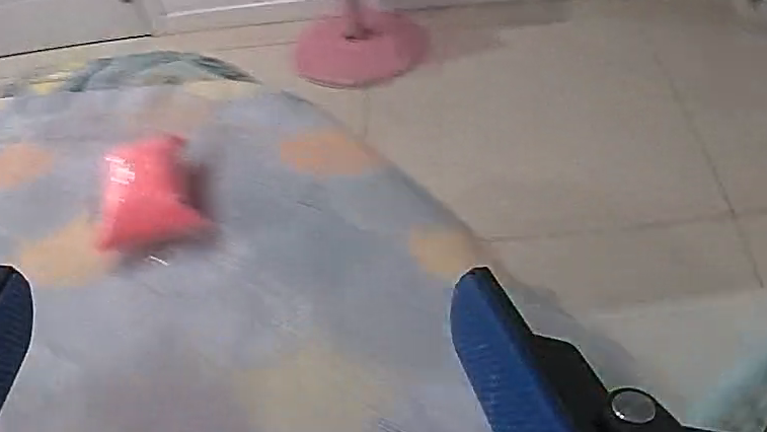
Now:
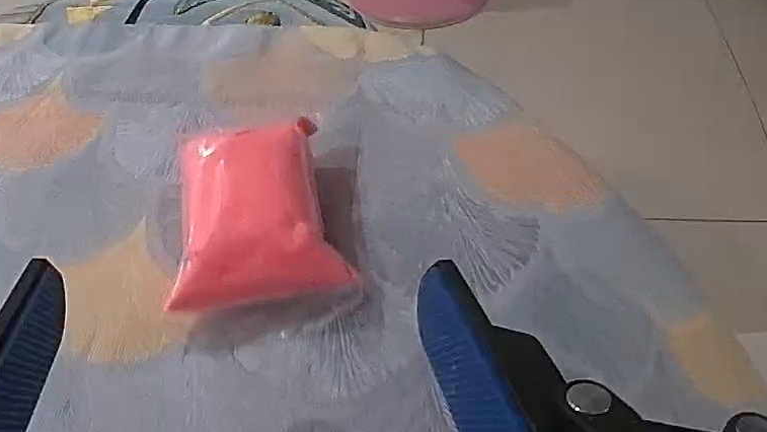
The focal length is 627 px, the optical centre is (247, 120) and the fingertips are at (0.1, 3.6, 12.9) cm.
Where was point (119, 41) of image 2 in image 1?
[67, 103]
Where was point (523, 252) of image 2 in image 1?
[316, 202]
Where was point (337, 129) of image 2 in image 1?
[201, 143]
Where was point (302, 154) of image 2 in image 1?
[176, 158]
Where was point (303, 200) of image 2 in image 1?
[172, 180]
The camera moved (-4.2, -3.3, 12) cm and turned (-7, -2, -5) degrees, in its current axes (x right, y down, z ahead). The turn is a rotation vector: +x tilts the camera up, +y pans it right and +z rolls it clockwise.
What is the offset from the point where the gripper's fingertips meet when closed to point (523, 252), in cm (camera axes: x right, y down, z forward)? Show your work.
Match in image 1: (316, 202)
Lens distortion: too large to triangulate
Depth ≈ 17.0 cm
Right of the camera ≈ 8.2 cm
Down from the camera ≈ 3.9 cm
Offset = (right, down, depth) - fingertips = (8.2, 3.9, 17.0) - (0.1, 3.6, 12.9) = (8.1, 0.3, 4.1) cm
Between the fingers? no
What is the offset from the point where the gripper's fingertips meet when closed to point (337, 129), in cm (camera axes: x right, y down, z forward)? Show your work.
Match in image 1: (201, 143)
Lens distortion: small
Corrected for the turn = (201, 143) rotated by (7, 2, 5) degrees = (224, 63)
Disparity in x = 224 - 337 = -113 px
Pixels from centre = 224 - 247 = -23 px
Depth = (focal length × move right - pixels from centre × move ahead) / disparity = (627 × (-4.2) - (-23) × 12) / (-113) = (-2633.4 - (-276)) / (-113) = -2357.4 / (-113) = 20.9 cm
Right of the camera = (x - centre x) × depth / focal length = (337 - 247) × 20.9 / 627 = 3.0 cm
Down from the camera = (y - centre y) × depth / focal length = (129 - 120) × 20.9 / 627 = 0.3 cm
Offset = (right, down, depth) - fingertips = (3.0, 0.3, 20.9) - (0.1, 3.6, 12.9) = (2.9, -3.3, 8.0) cm
Between the fingers? no
